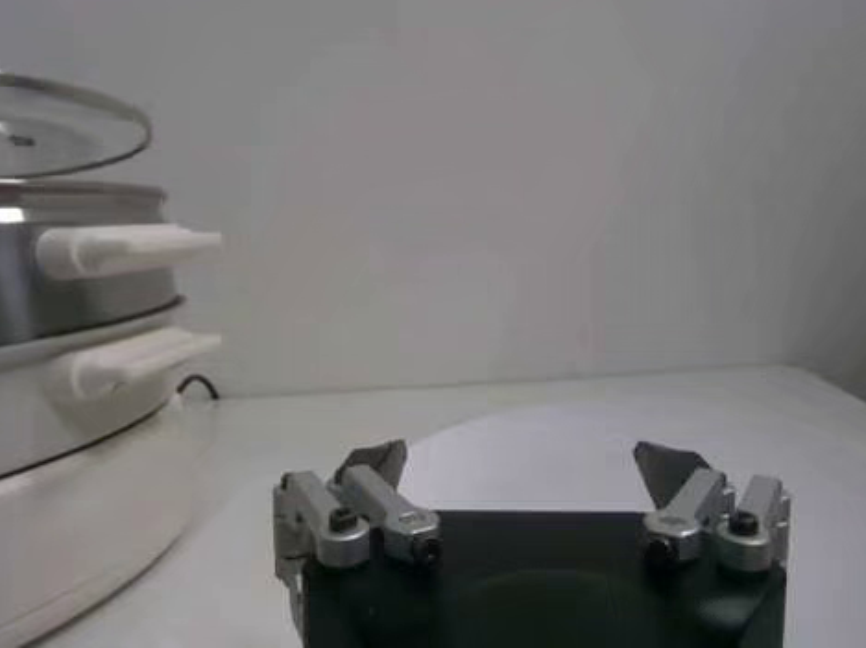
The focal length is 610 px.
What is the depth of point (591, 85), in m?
0.632
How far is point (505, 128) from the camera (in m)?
0.641
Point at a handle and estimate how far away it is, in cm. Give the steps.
Pixel: (91, 250)
Edges: (35, 254), (218, 247)
Size in pixels = sqrt((218 - 35)^2 + (254 - 247)^2) = 183 px
True size: about 9.0 cm
Distance from the camera = focal length * true size / size in pixels = 610 * 9.0 / 183 = 30.0 cm
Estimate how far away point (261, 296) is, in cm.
67.8
